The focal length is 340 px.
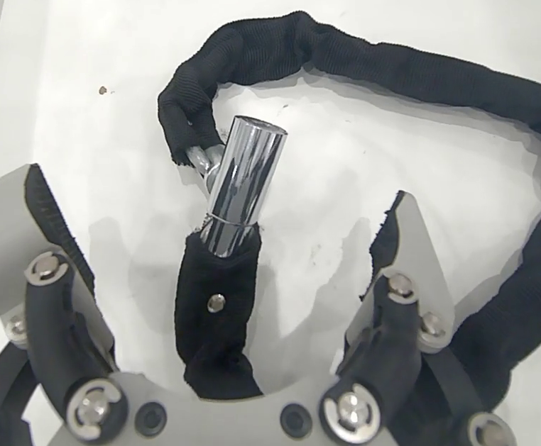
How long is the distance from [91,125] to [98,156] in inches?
0.74

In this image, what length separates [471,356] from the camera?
12.7 cm

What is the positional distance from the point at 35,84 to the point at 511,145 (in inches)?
9.73

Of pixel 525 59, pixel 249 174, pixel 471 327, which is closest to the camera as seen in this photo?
pixel 249 174

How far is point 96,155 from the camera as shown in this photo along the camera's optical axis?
0.158 metres

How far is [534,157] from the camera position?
0.535ft

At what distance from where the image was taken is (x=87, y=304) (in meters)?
0.083

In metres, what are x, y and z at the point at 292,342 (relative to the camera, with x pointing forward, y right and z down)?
(0.143, 0.008, 0.047)

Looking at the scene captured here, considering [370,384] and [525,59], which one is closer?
[370,384]

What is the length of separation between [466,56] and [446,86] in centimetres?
4.5

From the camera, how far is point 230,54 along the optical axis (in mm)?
154

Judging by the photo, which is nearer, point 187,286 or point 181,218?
point 187,286

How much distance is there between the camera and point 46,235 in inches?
3.42

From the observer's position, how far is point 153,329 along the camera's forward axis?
0.142 meters

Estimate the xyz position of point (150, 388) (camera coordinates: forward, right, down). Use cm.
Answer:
(6.5, -2.2, 3.1)

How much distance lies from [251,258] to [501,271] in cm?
10.6

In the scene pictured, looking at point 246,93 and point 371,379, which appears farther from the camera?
point 246,93

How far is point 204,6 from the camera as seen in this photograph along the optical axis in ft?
0.592

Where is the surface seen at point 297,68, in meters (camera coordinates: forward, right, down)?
(0.160, 0.014, -0.075)

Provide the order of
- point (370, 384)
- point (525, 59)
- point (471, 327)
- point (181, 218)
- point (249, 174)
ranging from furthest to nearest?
point (525, 59), point (181, 218), point (471, 327), point (249, 174), point (370, 384)

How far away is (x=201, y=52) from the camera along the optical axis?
0.503 feet

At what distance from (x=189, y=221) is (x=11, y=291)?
0.081 m

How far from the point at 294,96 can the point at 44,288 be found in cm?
13.8
